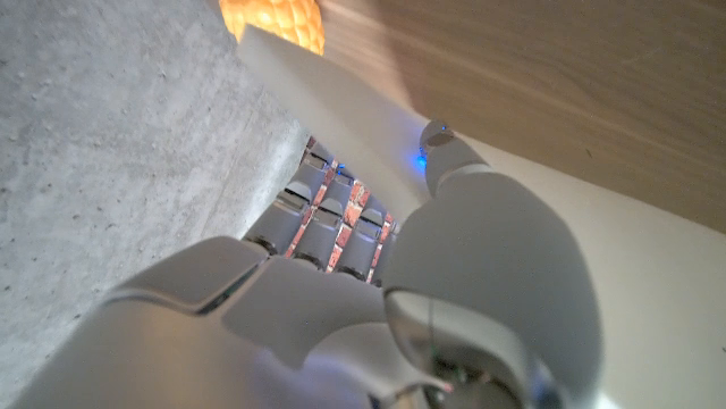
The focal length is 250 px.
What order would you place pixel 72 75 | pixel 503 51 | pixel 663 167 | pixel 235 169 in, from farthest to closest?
pixel 235 169 → pixel 72 75 → pixel 663 167 → pixel 503 51

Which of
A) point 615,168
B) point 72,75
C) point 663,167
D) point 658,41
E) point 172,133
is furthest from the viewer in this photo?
point 172,133

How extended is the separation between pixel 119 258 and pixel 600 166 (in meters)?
0.797

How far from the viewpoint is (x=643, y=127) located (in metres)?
0.216

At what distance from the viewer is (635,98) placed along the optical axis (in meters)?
0.193

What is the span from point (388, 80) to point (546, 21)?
231 mm

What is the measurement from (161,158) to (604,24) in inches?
24.93

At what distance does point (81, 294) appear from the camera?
461 mm

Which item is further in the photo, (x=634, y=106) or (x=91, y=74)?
(x=91, y=74)

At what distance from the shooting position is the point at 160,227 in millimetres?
549

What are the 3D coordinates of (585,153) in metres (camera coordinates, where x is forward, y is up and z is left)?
(0.289, 0.063, -0.249)

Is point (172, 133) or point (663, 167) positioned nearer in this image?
point (663, 167)

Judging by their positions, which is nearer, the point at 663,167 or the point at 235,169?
the point at 663,167

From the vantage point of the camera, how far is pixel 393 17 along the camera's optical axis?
9.45 inches

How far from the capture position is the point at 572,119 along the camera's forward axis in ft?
0.820

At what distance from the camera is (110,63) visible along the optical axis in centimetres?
35.5

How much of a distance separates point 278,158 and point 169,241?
380mm

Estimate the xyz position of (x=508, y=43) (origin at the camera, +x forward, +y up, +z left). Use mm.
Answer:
(203, 126, -113)

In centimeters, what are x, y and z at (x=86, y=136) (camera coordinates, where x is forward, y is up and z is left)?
(37.1, 10.4, 41.3)

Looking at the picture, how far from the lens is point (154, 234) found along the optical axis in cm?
54.3

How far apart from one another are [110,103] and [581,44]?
571 mm

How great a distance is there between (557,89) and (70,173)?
62.4cm

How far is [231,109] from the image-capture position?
58.5cm
